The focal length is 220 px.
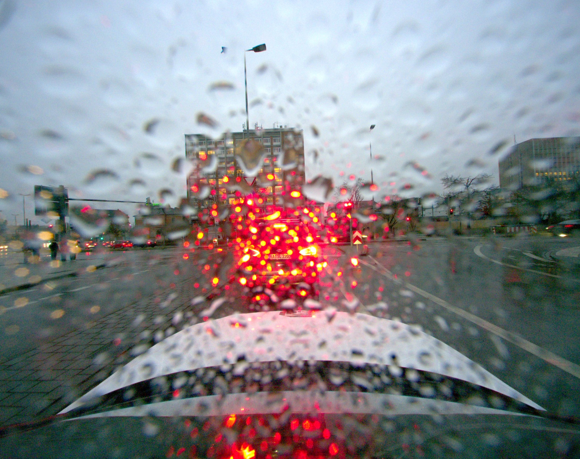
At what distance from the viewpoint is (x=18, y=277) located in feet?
31.6

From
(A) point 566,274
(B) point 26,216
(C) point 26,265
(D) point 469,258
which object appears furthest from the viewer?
(B) point 26,216

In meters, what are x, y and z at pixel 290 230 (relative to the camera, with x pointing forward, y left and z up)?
(4.94, 0.09, -0.06)

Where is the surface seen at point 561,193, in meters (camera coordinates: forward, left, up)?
(42.70, -52.65, 6.62)

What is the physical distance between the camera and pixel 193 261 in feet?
91.6

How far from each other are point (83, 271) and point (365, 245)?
1437 centimetres

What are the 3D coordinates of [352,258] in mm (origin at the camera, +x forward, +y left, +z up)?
(12378, -3319, -1673)

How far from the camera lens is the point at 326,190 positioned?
15.7m

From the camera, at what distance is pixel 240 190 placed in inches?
497

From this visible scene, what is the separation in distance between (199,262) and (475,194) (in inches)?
1920

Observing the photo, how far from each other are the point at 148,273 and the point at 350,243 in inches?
2223

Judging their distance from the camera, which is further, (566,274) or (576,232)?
(576,232)

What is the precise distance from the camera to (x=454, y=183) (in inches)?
1800

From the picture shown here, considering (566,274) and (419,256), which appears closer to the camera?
(566,274)

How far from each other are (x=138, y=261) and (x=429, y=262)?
61123 mm

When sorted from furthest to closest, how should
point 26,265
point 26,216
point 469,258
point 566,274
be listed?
point 26,216 → point 26,265 → point 469,258 → point 566,274

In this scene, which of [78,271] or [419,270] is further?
[78,271]

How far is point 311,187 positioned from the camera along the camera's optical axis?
629 inches

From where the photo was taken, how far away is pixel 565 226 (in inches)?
744

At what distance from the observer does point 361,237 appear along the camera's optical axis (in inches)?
489

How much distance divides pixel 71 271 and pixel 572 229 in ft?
118

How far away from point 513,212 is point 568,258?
62977mm

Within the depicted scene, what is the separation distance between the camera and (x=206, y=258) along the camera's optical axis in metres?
28.3
